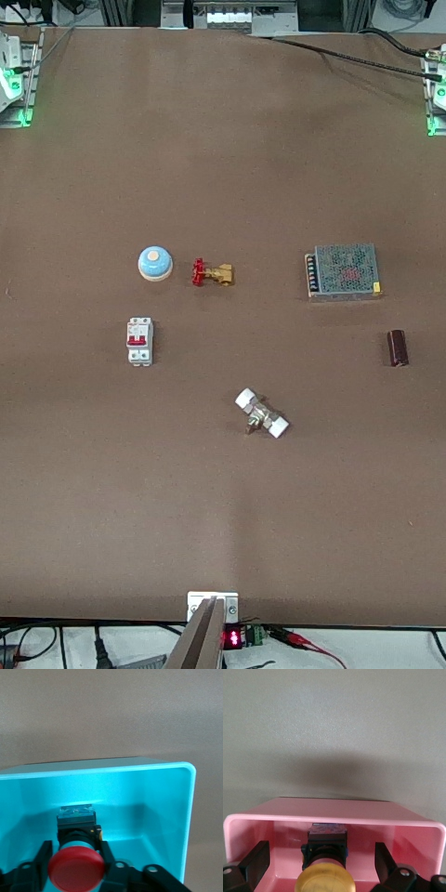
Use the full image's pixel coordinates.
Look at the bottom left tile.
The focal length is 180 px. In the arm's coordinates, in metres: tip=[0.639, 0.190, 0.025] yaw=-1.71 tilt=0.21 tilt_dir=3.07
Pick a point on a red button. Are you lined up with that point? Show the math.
Red button: pixel (77, 871)
Spot straight below the gripper: (78, 826)
Offset right in the picture ≈ 0.003 m
Offset up in the picture ≈ 0.017 m (as if seen from straight overhead; perspective puts the point's pixel below the landing spot)
Picture right, in the arm's axes = (cos(yaw), sin(yaw)) = (cos(-1.71), sin(-1.71)) = (-0.139, -0.990)
Picture up, in the arm's axes = (-sin(yaw), cos(yaw)) = (0.990, -0.139)
Move = offset right × picture right + offset up × picture up = 0.003 × (-0.139, -0.990) + 0.017 × (0.990, -0.139) = (0.016, -0.005) m
Goal = tip + move = (0.639, 0.190) + (0.016, -0.005) = (0.655, 0.185) m
Distance to move = √(0.016² + (-0.005)²) = 0.017 m
Lined up (within 0.02 m)? 0.017 < 0.02, so yes
